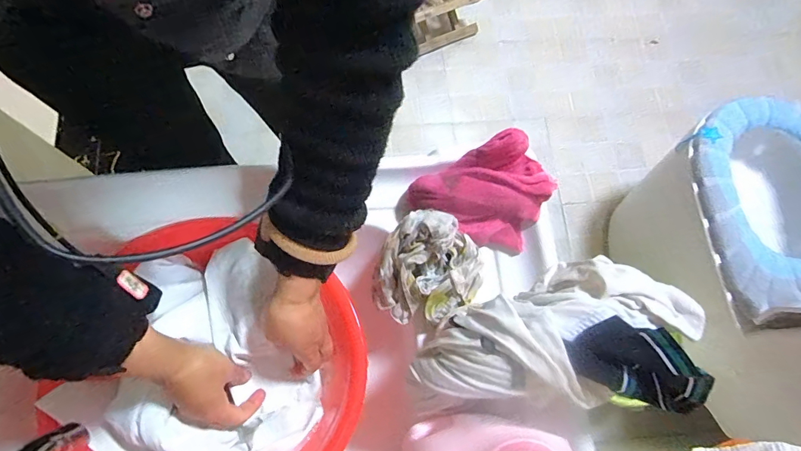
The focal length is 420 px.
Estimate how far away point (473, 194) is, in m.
0.416
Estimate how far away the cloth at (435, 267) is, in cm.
44.7
